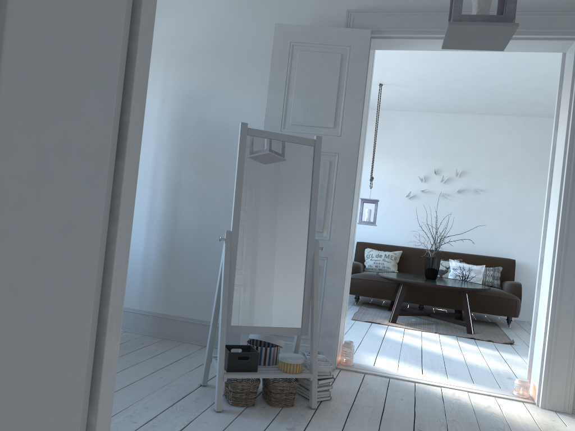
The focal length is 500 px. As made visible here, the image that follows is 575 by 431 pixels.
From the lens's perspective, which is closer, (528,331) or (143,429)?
(143,429)

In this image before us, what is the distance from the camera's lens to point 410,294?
20.5 feet

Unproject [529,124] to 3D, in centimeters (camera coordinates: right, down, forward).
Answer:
(334, -139, 687)

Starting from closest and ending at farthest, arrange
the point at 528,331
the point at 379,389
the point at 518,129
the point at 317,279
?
the point at 317,279, the point at 379,389, the point at 528,331, the point at 518,129

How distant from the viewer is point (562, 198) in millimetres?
3112

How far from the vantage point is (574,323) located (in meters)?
3.06

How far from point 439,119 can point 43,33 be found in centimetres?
714

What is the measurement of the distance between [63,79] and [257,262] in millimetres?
2107

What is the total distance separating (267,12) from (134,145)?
3.21m

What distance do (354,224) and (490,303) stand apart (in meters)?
3.25

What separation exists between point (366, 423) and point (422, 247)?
4.96 meters

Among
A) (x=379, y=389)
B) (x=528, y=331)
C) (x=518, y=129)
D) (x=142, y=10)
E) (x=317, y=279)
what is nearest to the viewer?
(x=142, y=10)

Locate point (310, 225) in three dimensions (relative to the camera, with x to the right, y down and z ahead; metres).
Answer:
(0.13, 0.00, 2.82)

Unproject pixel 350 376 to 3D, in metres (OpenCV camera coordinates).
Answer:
(0.42, 1.02, 3.34)

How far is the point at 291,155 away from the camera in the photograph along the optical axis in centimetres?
282

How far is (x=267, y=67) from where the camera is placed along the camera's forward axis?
12.0ft

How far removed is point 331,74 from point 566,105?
5.01 ft

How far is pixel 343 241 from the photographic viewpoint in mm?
3392

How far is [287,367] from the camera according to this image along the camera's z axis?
2651 millimetres

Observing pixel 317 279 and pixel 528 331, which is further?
pixel 528 331

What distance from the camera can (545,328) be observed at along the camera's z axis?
3134 mm

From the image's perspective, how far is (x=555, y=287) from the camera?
3093 millimetres

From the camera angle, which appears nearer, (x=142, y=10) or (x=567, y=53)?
(x=142, y=10)
